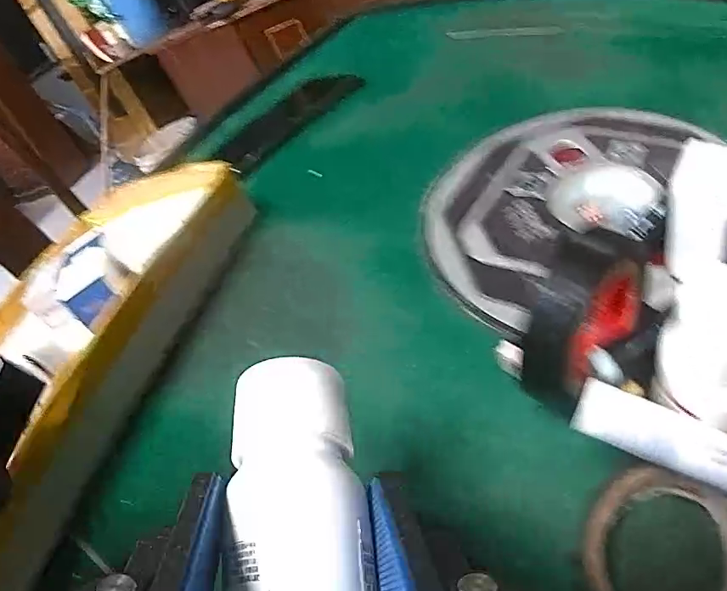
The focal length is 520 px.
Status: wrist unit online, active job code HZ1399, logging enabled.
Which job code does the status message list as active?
The active job code is HZ1399.

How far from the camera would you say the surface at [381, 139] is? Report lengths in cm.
35.8

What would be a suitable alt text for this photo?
A gripper holds a white capped bottle over a green tabletop, with a yellow-edged box and a pile of assorted items nearby.

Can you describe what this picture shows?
A gripper with blue-lined jaws holds a white bottle above a green surface, with an open yellow-rimmed box on the left and a cluster of items on and beside a round grey emblem on the right.

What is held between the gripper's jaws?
A white bottle with a white cap

